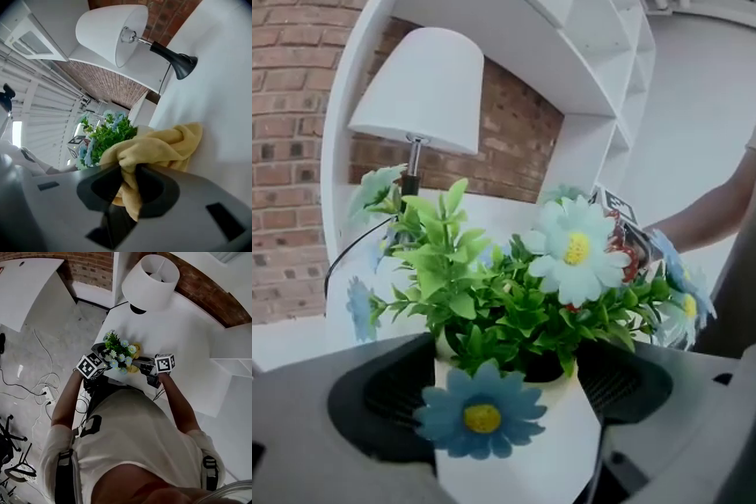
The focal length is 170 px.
Q1. Say which is nearer to the lens: the point at [373, 162] or the point at [548, 109].
A. the point at [373, 162]
B. the point at [548, 109]
A1. A.

Q2. Range to the point at [383, 262]?
A. 0.536 m
B. 0.373 m
C. 0.259 m
D. 0.771 m
A2. C.

Q3. Compute the norm of the vector from the point at [383, 262] to the point at [389, 291].
A. 0.047 m
B. 0.020 m
C. 0.071 m
D. 0.031 m
A3. C.

Q4. Checking: how far is the point at [389, 291] from my camera right now?
A. 0.215 m
B. 0.385 m
A4. A.

Q5. Of the point at [466, 173] and the point at [461, 108], which one is farther from the camera?
A. the point at [461, 108]
B. the point at [466, 173]
A5. B.

Q6. Find the depth of the point at [573, 400].
A. 0.282 m
B. 0.542 m
C. 0.147 m
A6. C.

Q7. How far is the point at [573, 400] to the point at [373, 162]?
A. 0.639 m
B. 1.000 m
A7. A.

